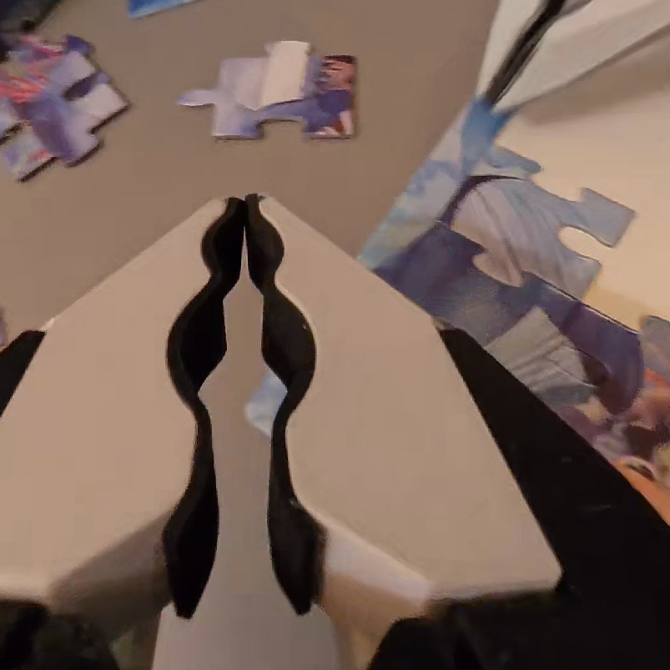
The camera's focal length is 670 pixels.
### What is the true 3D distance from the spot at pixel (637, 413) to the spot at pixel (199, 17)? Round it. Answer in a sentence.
The actual distance between the spot at pixel (637, 413) and the spot at pixel (199, 17) is close to 8 inches.

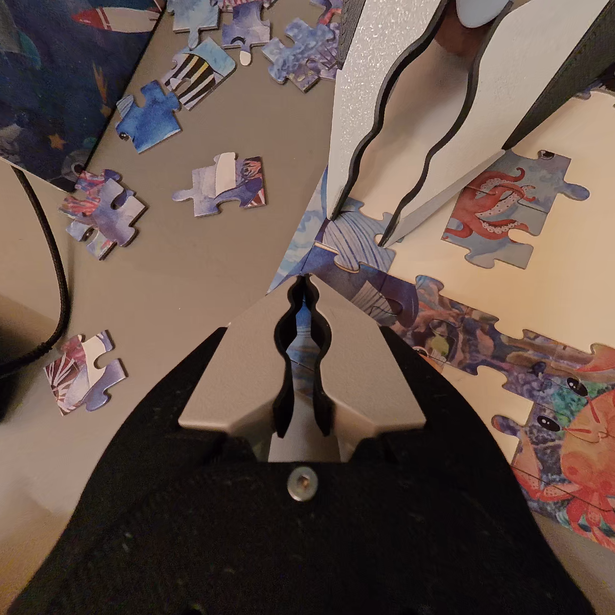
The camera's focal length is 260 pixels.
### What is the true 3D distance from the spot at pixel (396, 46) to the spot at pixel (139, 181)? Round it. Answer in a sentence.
The actual distance between the spot at pixel (396, 46) and the spot at pixel (139, 181) is close to 7 inches.

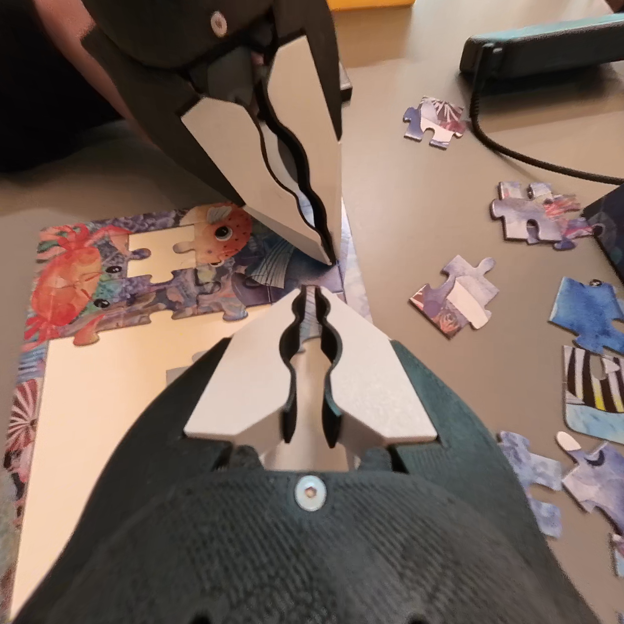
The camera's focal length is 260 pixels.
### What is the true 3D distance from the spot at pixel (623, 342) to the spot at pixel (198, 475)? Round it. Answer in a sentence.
The actual distance between the spot at pixel (623, 342) and the spot at pixel (198, 475) is close to 9 inches.

